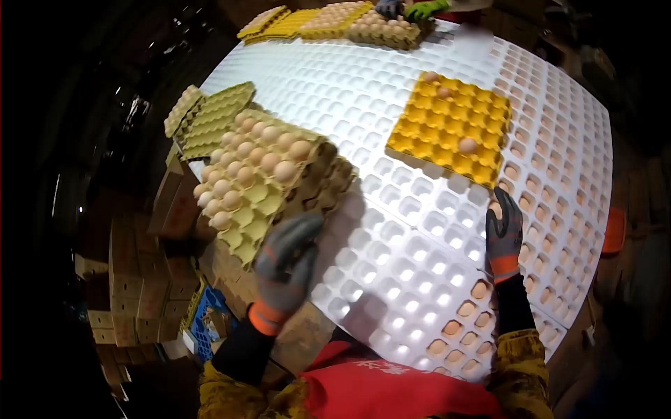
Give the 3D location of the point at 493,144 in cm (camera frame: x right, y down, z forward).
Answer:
(34.5, -17.8, 44.7)

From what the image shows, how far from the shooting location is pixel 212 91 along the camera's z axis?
3.409ft

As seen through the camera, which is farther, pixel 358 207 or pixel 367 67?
pixel 367 67

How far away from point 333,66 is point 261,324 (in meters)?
0.87

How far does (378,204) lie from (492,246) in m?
0.28

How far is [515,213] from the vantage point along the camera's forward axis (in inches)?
12.56

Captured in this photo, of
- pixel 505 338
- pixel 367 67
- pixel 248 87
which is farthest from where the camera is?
pixel 367 67

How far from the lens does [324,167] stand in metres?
0.40

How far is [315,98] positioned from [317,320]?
58.15 inches

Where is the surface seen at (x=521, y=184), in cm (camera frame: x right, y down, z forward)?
(41.5, -7.6, 42.4)

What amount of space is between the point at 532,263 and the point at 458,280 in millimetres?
203

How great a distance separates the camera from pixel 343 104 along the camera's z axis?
2.063 feet

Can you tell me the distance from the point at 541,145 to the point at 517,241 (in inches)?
14.45

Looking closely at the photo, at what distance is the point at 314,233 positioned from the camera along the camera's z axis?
0.24 m

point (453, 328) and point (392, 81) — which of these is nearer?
point (453, 328)

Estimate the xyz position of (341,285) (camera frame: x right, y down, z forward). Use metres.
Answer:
(-0.040, 0.172, 0.507)

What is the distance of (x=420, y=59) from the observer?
598 millimetres

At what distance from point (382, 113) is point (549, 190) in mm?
529

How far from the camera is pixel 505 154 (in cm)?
44.7

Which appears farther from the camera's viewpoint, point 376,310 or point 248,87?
point 248,87

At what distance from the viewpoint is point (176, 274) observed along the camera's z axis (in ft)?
5.10

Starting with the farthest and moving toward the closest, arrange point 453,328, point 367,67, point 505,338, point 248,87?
point 367,67 > point 248,87 > point 453,328 > point 505,338

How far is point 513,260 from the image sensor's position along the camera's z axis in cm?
31.2
